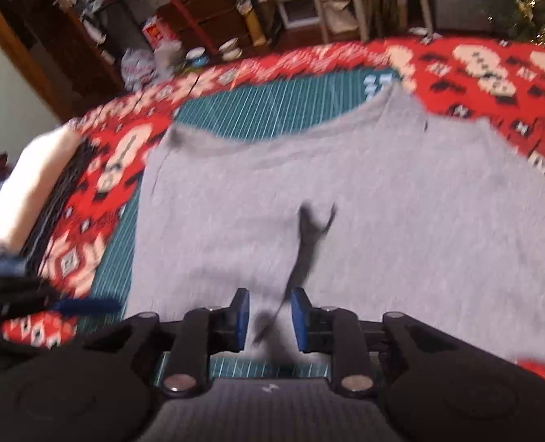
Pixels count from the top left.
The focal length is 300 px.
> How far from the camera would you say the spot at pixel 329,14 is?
Its depth is about 1.37 meters.
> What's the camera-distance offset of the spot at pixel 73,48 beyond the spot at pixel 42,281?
Close to 1.64 meters.
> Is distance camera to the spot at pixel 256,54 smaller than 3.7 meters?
Yes.
